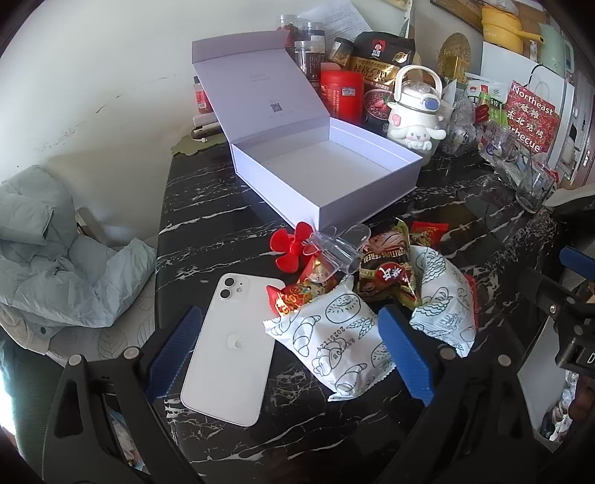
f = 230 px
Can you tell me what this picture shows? A black marble-patterned table holds a pale box, a white phone, a small red fan and several snack packets, with jars, bags and other household items behind them and black and blue grippers in front.
what is distance of the bread packet at (331, 343) to the camera 14.7 cm
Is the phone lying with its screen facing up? No, its back is facing up.
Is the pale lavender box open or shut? It is open.
